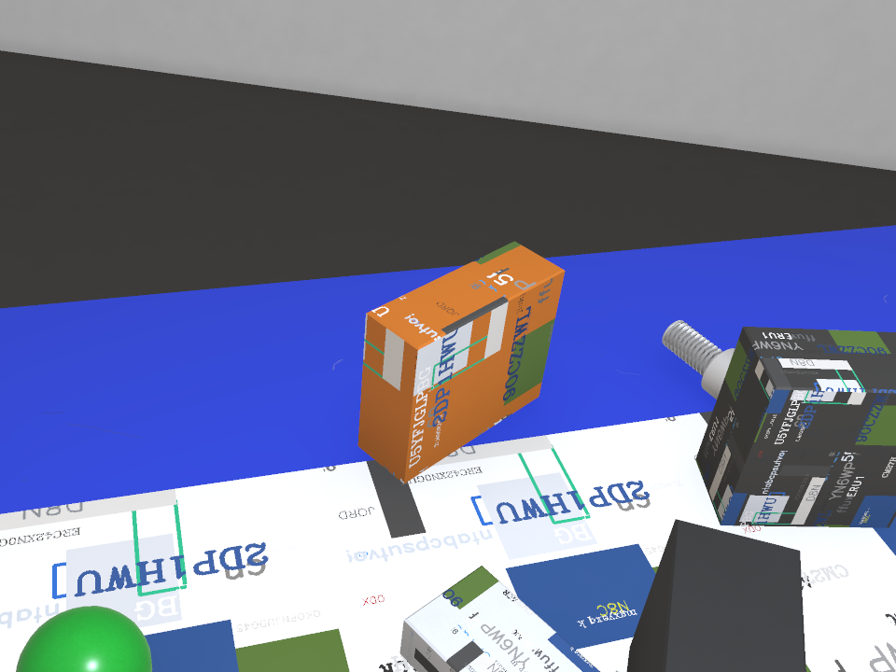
Comparing the bolt at <699, 355> with the surface at <124, 120>, the nearer to the camera is the bolt at <699, 355>.
Measured from the camera, the box at <455, 357> is 0.38 m away.
Seen from the camera, the surface at <176, 635> lies at a depth of 0.34 m.
The distance from the camera to the surface at <869, 483> is 0.39 m.
The surface at <840, 351> has a depth from the camera of 0.38 m.
